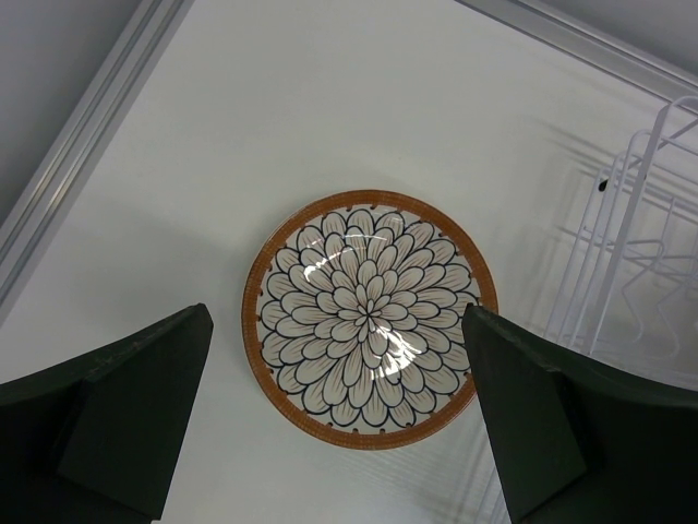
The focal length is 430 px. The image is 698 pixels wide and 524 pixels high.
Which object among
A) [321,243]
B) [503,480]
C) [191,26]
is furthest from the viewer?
[191,26]

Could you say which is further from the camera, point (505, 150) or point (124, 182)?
point (505, 150)

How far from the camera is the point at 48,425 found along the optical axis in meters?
0.072

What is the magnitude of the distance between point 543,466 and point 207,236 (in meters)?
0.331

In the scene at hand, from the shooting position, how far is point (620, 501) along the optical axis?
0.222 ft

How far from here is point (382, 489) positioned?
34.8cm

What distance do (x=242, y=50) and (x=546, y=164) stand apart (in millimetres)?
305

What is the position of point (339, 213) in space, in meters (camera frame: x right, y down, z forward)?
(-0.011, -0.041, 0.361)

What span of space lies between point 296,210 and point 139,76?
0.190 metres

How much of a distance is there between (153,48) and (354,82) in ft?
0.620

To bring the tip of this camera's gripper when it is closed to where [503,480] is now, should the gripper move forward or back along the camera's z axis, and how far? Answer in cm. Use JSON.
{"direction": "back", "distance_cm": 3.5}

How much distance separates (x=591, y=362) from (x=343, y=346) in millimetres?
272

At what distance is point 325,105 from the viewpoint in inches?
15.53

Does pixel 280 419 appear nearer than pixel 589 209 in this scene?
Yes

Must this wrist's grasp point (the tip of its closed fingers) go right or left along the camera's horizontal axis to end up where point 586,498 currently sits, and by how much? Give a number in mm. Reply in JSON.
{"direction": "right", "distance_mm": 48}

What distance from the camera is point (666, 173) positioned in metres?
0.412

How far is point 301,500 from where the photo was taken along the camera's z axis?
342 mm

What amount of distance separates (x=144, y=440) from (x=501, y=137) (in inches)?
15.37

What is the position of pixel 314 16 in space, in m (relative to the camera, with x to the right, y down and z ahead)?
(-0.037, -0.235, 0.407)

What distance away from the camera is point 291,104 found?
1.286 feet

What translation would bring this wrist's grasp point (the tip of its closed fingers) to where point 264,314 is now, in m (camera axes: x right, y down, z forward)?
(-0.065, 0.024, 0.196)

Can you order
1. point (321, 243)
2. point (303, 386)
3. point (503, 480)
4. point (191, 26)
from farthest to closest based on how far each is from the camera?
point (191, 26) > point (321, 243) > point (303, 386) > point (503, 480)

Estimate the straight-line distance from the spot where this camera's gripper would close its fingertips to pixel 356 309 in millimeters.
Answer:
211

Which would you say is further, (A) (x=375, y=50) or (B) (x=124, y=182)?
(A) (x=375, y=50)

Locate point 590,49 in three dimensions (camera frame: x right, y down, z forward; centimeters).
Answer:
(23.8, -21.3, 42.5)

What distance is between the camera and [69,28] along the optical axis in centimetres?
38.1

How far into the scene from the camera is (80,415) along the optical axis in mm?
80
